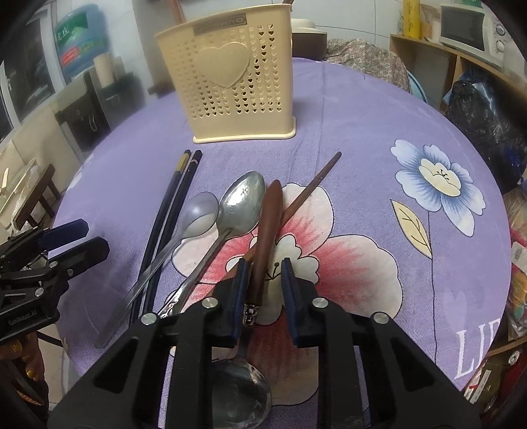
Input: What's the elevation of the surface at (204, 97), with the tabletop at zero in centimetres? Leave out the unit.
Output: 6
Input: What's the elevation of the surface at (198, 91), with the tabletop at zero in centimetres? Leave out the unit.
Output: 7
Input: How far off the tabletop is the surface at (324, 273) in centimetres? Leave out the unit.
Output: 0
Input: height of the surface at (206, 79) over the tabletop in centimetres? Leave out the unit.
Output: 8
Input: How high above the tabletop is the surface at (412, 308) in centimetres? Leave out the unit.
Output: 0
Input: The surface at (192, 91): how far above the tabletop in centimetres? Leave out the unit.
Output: 7
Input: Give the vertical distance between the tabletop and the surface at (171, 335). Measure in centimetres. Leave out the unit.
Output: 5
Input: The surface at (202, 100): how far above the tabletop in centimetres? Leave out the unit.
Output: 6
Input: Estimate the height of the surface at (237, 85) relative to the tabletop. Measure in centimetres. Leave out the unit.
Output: 7
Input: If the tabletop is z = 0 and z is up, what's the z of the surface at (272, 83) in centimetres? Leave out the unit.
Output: 7
